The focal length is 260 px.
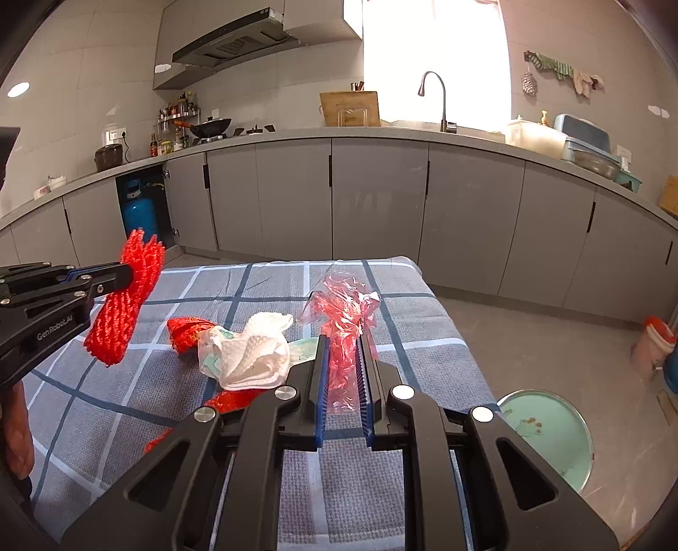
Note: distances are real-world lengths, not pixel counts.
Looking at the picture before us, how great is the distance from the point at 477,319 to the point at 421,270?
1.173 feet

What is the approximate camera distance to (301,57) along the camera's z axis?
132.2cm

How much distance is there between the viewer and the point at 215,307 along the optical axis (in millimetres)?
347

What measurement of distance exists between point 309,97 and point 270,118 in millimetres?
343

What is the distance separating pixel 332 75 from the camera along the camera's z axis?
52.74 inches

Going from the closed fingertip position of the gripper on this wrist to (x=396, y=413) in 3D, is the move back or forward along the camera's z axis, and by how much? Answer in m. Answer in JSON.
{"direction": "back", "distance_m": 0.057}

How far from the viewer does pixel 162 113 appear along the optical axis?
5.089ft

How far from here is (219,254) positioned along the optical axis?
163.1 centimetres

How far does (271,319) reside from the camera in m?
0.220

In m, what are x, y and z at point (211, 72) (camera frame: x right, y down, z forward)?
(-1.095, -1.758, 1.509)

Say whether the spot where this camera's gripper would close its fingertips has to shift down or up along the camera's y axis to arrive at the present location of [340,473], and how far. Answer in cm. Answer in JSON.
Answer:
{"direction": "down", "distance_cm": 11.6}

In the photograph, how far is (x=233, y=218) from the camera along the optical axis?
144.0 centimetres

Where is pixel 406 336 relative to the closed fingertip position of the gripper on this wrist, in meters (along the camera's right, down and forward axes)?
(0.079, 0.034, 0.177)

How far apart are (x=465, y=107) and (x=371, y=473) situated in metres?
1.714

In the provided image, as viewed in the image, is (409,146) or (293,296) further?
(409,146)

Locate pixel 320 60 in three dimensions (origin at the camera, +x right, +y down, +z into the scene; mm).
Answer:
(-132, -1468, 1305)

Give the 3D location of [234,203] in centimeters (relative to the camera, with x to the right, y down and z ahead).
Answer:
(-60.6, -43.5, 138.8)

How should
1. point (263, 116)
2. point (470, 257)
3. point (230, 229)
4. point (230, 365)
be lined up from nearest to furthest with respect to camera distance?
point (230, 365) → point (470, 257) → point (230, 229) → point (263, 116)

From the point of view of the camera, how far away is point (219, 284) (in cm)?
40.4

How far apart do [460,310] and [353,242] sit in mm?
612

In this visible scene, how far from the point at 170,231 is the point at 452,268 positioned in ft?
6.372

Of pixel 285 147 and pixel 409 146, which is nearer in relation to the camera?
pixel 409 146

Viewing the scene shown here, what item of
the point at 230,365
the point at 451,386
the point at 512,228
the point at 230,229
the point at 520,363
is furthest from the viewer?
the point at 230,229

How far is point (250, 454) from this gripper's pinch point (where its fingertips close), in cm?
8.3

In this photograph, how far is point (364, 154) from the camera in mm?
1031

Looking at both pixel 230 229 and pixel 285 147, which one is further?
pixel 230 229

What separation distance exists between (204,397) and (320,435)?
215mm
